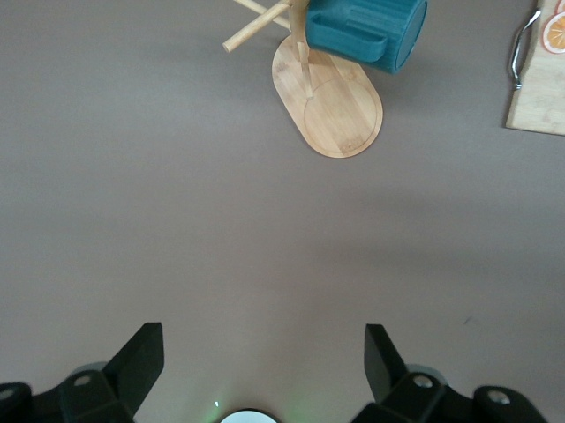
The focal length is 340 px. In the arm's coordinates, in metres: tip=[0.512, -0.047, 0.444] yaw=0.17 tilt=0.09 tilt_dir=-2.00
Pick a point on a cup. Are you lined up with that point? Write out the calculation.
Cup: pixel (366, 31)
Where the gripper would land: (292, 208)
Error right in the picture: about 0.081 m
Error up in the picture: about 0.204 m
Picture right, in the arm's axes = (cos(yaw), sin(yaw)) = (cos(0.17), sin(0.17)) = (0.986, 0.169)
Picture up, in the arm's axes = (-sin(yaw), cos(yaw)) = (-0.169, 0.986)
Move = error right * picture right + error up * picture up = 0.081 * (0.986, 0.169) + 0.204 * (-0.169, 0.986) = (0.045, 0.215) m
Target = tip + move = (0.512, -0.047) + (0.045, 0.215) = (0.557, 0.168) m
Distance to move = sqrt(0.045^2 + 0.215^2) = 0.220 m
Lined up (within 0.02 m)? 0.220 >= 0.02, so no
